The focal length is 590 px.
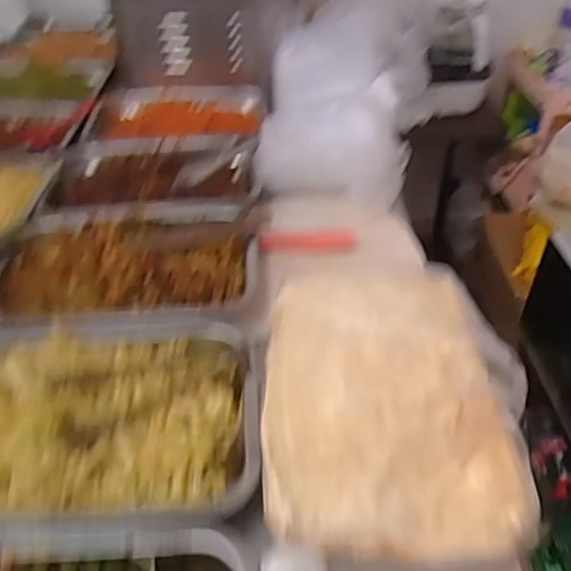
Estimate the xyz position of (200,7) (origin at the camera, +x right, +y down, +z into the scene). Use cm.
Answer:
(-13.7, -44.9, 95.0)

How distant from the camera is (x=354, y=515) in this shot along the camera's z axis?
425 mm

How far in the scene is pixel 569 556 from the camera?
1.147 meters

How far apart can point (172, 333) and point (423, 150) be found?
114.7 centimetres

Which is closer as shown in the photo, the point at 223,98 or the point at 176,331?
the point at 176,331

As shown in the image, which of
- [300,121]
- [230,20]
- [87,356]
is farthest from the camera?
[230,20]

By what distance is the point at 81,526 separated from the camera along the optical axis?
1.386 feet

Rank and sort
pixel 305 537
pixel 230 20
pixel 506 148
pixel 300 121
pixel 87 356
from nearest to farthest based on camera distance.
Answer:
pixel 305 537 → pixel 87 356 → pixel 300 121 → pixel 230 20 → pixel 506 148

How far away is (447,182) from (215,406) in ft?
4.374

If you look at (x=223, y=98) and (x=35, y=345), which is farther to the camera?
(x=223, y=98)

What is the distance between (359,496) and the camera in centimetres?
43.1

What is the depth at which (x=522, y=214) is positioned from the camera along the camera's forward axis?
5.051 ft

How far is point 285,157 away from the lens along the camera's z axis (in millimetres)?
801

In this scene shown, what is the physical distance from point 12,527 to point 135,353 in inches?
6.96

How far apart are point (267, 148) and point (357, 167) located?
129 millimetres

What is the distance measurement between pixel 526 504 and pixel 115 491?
1.024ft

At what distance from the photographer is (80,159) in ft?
2.895

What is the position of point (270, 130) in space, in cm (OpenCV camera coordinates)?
(-2.1, -21.7, 82.5)

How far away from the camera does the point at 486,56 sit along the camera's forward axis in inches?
58.90

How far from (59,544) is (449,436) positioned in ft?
0.975

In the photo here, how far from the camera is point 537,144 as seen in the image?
1503 mm

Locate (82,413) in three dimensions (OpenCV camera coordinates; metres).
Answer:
(-0.173, 0.109, 0.502)

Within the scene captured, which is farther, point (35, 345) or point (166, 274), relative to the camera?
point (166, 274)
